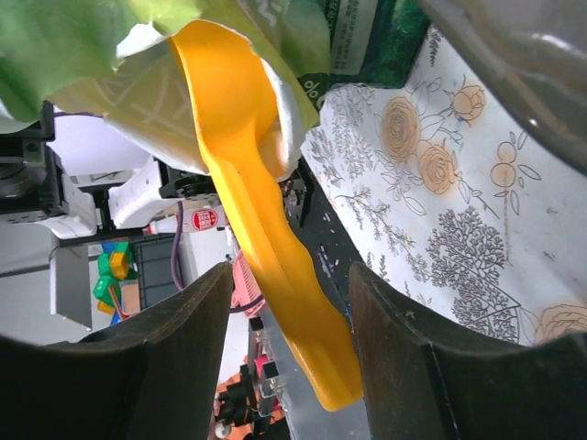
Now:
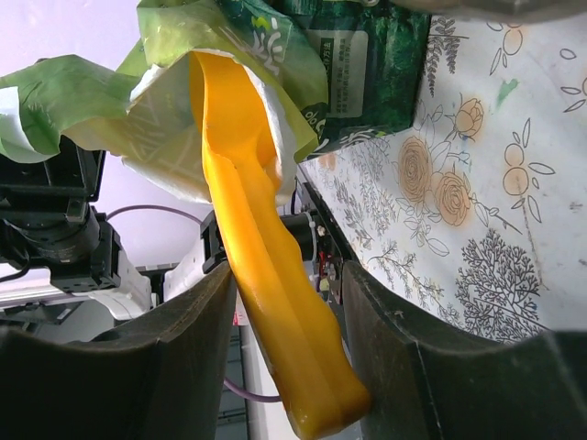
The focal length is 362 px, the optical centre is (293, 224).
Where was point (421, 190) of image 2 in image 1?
[405, 151]
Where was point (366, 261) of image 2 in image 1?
[333, 197]
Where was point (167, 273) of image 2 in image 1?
[111, 189]
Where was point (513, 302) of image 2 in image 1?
[479, 268]
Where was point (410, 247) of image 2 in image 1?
[385, 198]
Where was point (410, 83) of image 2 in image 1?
[412, 47]
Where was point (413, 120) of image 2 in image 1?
[406, 81]
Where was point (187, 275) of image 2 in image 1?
[139, 196]
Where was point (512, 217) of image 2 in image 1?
[493, 203]
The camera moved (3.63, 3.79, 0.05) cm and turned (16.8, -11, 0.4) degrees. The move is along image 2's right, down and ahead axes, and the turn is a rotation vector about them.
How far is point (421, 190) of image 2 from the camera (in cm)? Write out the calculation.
Same point in image 1: (405, 151)
Lens distortion: small
With the camera's turn undone = (405, 151) rotated by (-16.8, 11, -0.4) degrees = (485, 256)
Disparity in y = 256 - 190 = 66 px
Pixels from centre = 256 - 224 = 32 px
Depth = (focal length * move down - pixels from centre * move ahead) / disparity = (362 * 3.79 - 32 * 0.05) / 66 = (1371.98 - 1.6) / 66 = 1370.38 / 66 = 20.8 cm
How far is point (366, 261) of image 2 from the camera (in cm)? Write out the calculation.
Same point in image 1: (333, 197)
Lens distortion: small
With the camera's turn undone = (333, 197) rotated by (-16.8, 11, -0.4) degrees = (408, 305)
Disparity in y = 305 - 261 = 44 px
Pixels from centre = 305 - 224 = 81 px
Depth = (focal length * move down - pixels from centre * move ahead) / disparity = (362 * 3.79 - 81 * 0.05) / 44 = (1371.98 - 4.05) / 44 = 1367.93 / 44 = 31.1 cm
